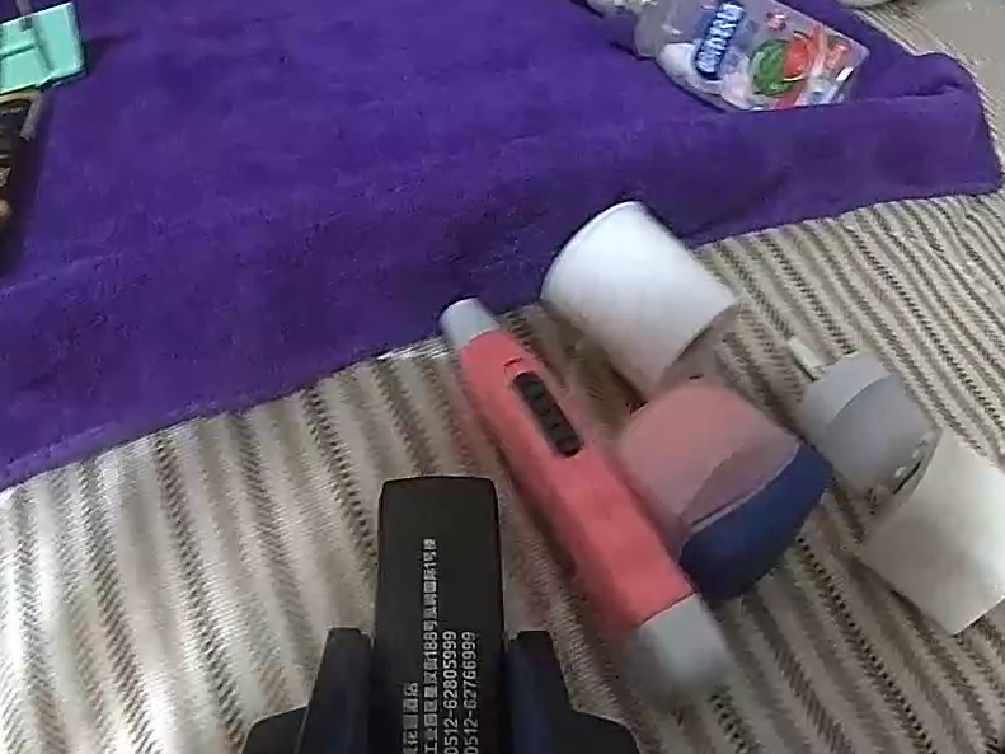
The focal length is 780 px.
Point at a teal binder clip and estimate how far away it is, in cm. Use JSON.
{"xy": [20, 51], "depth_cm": 20.1}
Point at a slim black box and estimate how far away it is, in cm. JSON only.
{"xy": [433, 693], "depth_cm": 11.5}
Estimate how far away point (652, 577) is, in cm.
12.2
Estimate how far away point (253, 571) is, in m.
0.135
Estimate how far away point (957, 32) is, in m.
0.314
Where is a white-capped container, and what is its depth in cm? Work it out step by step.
Position in the image: (640, 293)
Opposite edges: (571, 237), (705, 359)
Span in the image = √((705 − 571)² + (359 − 237)²) = 181 px
Actual span ≈ 3.5 cm
Distance = focal length × actual span / span in the image = 780 × 3.5 / 181 = 15.1 cm
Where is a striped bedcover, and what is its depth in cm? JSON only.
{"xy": [43, 719], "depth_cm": 11.7}
